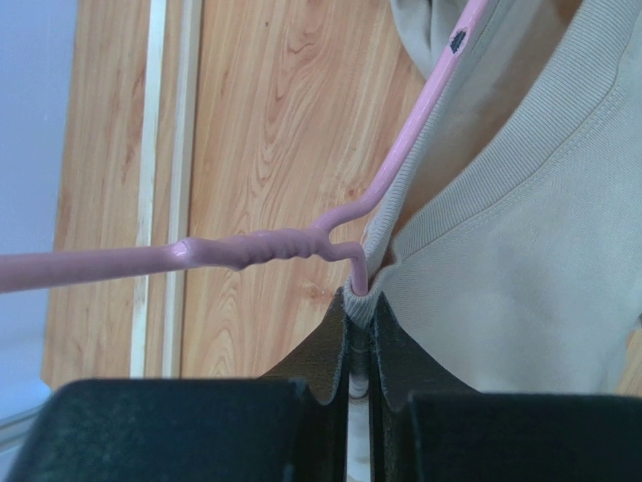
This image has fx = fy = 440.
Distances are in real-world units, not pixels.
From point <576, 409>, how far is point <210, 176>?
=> ~43.1 cm
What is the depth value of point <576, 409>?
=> ~3.1 cm
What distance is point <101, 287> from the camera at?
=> ~56.2 cm
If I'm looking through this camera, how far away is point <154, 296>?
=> ~44.6 cm
